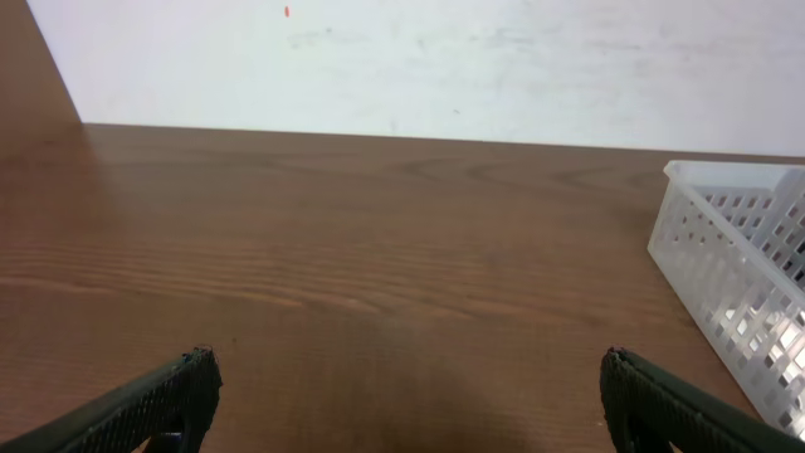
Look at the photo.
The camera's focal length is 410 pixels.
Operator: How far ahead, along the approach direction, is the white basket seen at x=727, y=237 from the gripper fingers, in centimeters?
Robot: 17.6
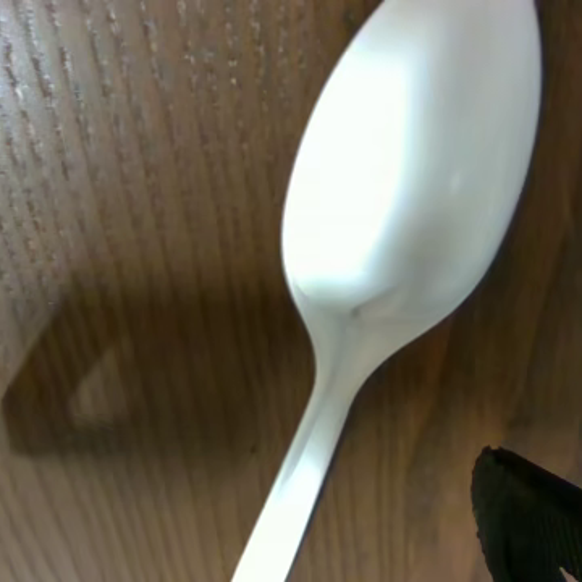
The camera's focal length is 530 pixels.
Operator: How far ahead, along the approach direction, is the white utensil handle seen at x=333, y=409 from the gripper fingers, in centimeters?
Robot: 1.1
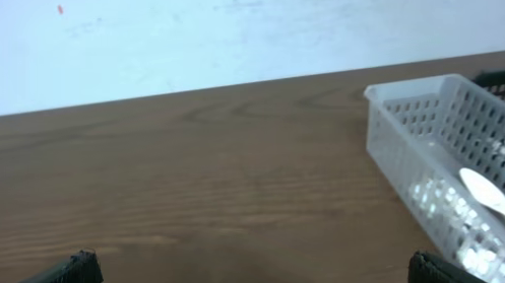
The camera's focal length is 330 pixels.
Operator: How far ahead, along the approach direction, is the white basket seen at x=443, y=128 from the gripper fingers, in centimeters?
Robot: 33.8
